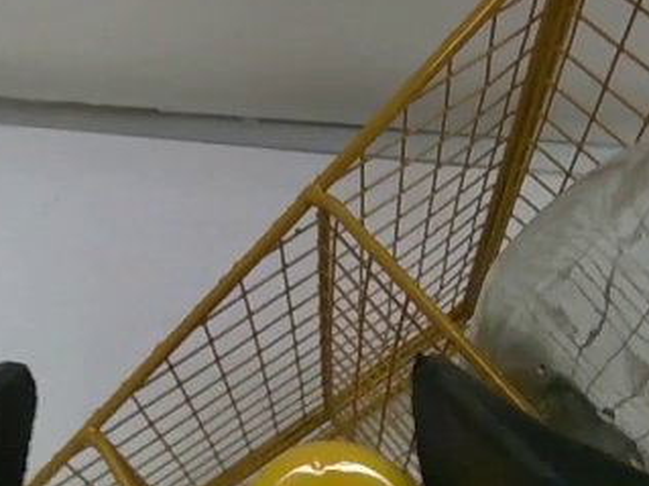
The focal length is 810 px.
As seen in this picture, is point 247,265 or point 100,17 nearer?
point 247,265

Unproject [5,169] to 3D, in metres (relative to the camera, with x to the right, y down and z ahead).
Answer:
(-0.183, -0.042, 0.448)

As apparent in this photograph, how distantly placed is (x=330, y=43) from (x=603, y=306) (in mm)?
296

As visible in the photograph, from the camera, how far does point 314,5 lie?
0.395m

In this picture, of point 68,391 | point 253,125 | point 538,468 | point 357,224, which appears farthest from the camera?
point 253,125

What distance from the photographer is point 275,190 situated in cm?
43.3

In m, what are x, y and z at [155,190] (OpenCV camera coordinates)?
(-0.093, -0.029, 0.436)

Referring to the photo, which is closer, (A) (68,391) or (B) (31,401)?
(B) (31,401)

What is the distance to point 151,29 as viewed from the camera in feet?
1.387

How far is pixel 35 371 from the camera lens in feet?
1.259

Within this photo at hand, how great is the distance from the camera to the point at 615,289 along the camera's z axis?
0.143 metres

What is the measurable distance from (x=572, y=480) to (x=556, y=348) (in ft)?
0.232

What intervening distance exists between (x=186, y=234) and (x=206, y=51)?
99 mm

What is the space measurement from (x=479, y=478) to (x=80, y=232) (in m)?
0.352

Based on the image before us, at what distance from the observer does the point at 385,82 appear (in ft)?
1.422

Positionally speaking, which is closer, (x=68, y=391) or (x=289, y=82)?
(x=68, y=391)

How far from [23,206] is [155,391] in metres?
0.138

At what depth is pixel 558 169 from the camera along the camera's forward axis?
434mm

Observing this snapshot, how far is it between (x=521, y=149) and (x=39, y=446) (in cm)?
25.8

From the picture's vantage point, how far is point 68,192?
43.8cm

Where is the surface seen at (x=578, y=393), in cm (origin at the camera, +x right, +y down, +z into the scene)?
(4.9, 2.9, 15.8)

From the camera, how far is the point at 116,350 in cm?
38.8

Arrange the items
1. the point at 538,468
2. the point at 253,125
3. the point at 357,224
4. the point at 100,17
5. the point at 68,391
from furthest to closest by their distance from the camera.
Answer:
the point at 253,125
the point at 100,17
the point at 68,391
the point at 357,224
the point at 538,468
